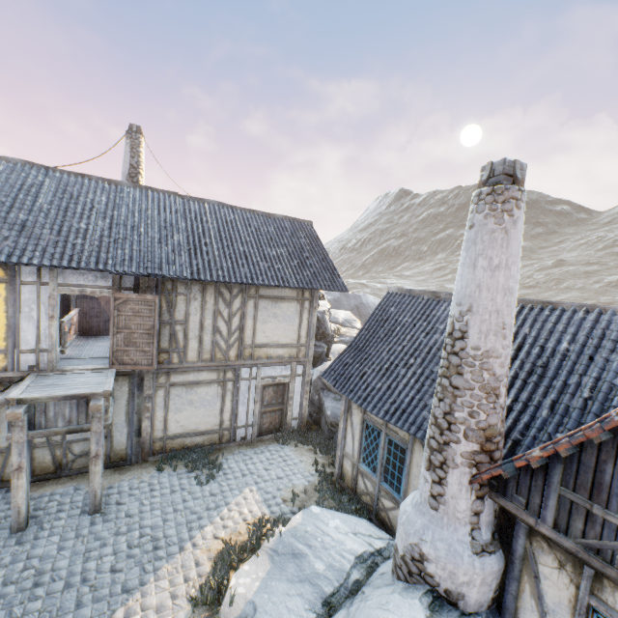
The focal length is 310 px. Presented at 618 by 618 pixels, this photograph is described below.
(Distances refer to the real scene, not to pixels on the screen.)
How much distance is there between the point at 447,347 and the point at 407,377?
2887 millimetres

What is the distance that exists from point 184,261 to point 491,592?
994 cm

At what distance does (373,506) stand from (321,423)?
16.3 feet

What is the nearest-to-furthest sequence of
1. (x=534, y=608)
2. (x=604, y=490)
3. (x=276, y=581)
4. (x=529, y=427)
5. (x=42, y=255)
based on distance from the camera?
(x=604, y=490) < (x=534, y=608) < (x=529, y=427) < (x=276, y=581) < (x=42, y=255)

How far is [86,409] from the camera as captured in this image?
23.7ft

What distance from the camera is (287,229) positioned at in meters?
13.3

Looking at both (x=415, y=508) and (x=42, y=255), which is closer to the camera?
(x=415, y=508)

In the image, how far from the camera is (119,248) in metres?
8.71

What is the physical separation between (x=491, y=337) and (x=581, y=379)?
221 centimetres

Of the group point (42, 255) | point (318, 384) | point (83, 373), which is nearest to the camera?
point (42, 255)

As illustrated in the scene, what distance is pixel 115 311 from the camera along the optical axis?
28.5ft

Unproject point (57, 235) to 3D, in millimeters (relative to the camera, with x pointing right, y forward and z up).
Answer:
(-6722, 8258, 1974)

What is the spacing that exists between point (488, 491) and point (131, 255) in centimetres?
973

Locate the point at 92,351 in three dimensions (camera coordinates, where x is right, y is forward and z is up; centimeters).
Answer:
(-752, 1072, -149)

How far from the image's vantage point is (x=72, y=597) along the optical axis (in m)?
5.60

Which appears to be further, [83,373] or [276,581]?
[83,373]

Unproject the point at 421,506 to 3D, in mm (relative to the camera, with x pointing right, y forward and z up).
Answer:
(1900, 5219, -3335)

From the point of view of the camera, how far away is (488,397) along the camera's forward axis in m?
4.64

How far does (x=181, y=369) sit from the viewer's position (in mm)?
9836

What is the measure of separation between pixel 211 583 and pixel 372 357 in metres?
6.13

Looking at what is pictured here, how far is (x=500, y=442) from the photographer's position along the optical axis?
4.78 meters

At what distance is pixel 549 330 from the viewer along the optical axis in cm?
617
